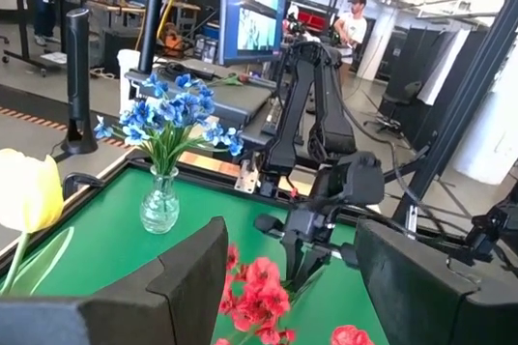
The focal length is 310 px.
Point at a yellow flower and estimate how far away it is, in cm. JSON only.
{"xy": [13, 194], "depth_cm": 18.6}
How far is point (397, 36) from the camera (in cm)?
535.0
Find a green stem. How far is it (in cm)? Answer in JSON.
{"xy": [23, 241], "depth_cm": 19.5}
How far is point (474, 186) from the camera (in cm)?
423.2
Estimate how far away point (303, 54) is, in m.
0.635
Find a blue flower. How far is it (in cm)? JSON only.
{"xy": [102, 130], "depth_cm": 47.0}
